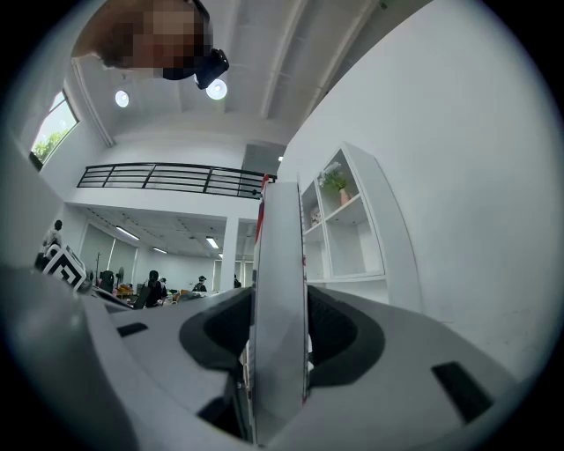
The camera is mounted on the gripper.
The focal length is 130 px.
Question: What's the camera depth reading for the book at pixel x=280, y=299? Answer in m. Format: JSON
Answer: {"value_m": 0.09}

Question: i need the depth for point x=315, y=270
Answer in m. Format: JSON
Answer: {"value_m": 1.01}

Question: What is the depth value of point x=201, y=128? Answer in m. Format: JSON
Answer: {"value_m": 3.10}

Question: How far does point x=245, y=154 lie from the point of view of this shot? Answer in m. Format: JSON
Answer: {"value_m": 3.60}

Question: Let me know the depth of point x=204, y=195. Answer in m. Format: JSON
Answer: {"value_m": 2.30}

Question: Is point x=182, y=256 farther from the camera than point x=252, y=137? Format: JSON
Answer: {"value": true}

